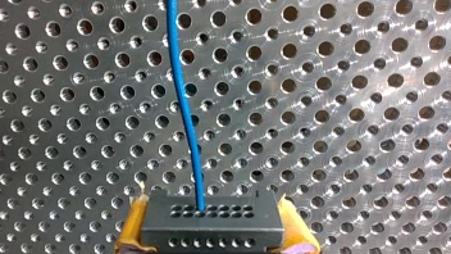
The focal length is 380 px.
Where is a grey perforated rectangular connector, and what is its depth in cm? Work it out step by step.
Location: (237, 226)
Endpoints: (145, 220), (279, 220)
Span in the image = 279 − 145 = 134 px
True span ≈ 3.9 cm
Depth = focal length × true span / span in the image = 380 × 3.9 / 134 = 11.1 cm
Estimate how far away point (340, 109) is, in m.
0.235
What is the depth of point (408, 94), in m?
0.231
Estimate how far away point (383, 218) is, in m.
0.261
